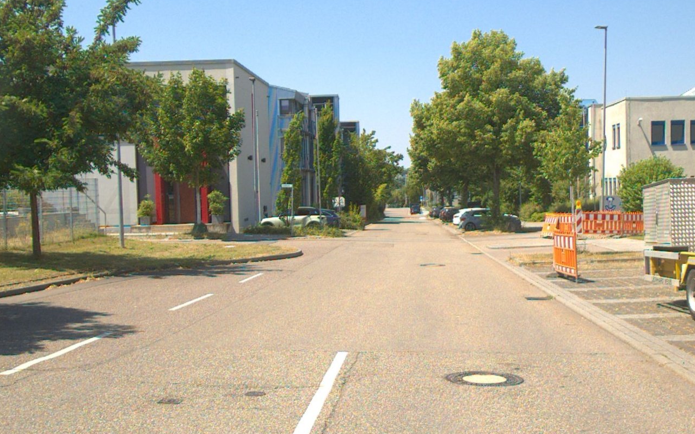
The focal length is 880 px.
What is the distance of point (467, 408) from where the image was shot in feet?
23.8

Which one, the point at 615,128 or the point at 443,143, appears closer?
the point at 443,143

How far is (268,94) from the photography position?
241 feet

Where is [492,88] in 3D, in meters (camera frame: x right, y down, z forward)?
(8.45, -7.13, 50.81)

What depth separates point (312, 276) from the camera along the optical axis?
22489mm

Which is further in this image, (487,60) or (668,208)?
(487,60)

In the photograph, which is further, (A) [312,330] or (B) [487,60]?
(B) [487,60]

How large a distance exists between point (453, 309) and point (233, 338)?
4.69 metres

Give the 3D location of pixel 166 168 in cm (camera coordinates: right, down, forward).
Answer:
(-945, -239, 4672)

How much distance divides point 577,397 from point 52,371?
5.23m

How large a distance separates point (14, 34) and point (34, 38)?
4.15 ft

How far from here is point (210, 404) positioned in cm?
749

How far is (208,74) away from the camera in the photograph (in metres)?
51.9

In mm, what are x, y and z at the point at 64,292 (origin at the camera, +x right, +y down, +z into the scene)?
(-5582, 1438, 17731)

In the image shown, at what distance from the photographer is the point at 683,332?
11451 mm

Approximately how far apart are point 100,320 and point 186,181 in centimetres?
3343

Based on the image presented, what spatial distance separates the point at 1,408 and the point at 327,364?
3320 mm

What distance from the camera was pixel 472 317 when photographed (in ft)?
44.8

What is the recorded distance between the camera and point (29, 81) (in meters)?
24.1

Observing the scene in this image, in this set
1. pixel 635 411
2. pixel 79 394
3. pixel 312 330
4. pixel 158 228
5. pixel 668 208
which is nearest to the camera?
pixel 635 411

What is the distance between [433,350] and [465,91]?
139ft

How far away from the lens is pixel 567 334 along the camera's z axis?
11684 millimetres

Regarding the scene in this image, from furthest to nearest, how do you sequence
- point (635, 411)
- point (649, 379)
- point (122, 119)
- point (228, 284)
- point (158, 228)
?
point (158, 228) → point (122, 119) → point (228, 284) → point (649, 379) → point (635, 411)
